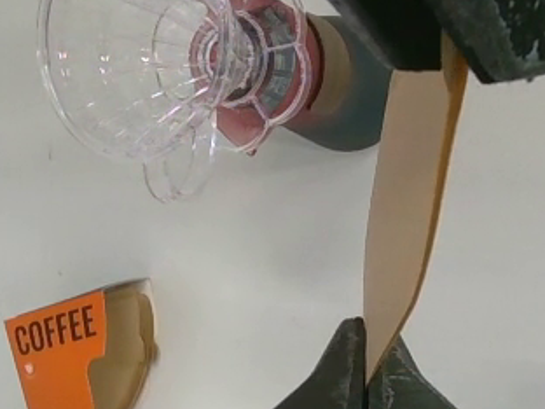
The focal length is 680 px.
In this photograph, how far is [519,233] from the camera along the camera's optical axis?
0.42 meters

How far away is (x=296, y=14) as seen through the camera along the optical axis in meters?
0.35

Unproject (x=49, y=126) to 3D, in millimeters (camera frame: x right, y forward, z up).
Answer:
(-195, 647, 68)

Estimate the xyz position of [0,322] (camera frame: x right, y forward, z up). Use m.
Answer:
(-0.262, 0.702, -0.116)

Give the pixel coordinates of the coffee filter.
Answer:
(414, 191)

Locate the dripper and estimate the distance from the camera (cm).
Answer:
(145, 41), 36.1 cm

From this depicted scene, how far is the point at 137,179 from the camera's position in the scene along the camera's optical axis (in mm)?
593

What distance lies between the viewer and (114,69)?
349mm

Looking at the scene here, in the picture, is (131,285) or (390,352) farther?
(131,285)

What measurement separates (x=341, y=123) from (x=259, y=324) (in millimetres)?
186

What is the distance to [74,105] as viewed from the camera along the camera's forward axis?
0.34 meters

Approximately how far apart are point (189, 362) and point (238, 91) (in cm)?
29.1

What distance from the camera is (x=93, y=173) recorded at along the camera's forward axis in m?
0.62

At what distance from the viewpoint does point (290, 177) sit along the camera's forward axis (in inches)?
20.04

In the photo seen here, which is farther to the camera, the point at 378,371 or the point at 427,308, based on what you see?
the point at 427,308

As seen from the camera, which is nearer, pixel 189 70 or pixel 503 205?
pixel 189 70

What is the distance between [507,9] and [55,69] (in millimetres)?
297

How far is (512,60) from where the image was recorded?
7.3cm

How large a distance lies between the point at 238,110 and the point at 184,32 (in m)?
0.05
